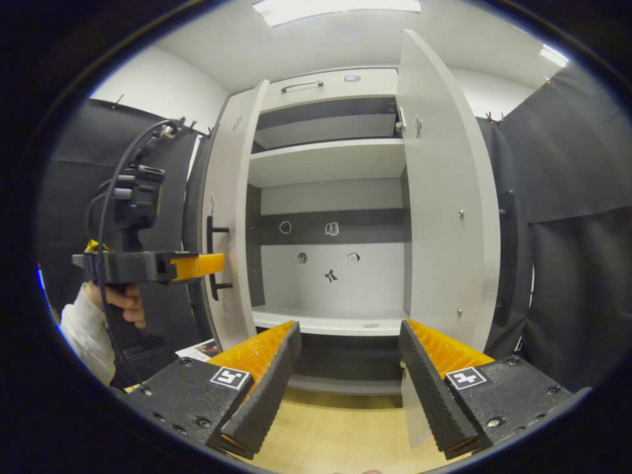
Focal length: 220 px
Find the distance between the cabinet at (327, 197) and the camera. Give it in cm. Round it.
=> 68
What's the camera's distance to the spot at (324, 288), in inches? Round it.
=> 28
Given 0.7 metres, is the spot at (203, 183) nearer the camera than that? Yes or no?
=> Yes
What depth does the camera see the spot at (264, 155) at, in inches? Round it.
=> 17
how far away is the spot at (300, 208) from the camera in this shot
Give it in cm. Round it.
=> 72
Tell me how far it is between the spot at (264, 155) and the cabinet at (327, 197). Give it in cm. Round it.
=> 30
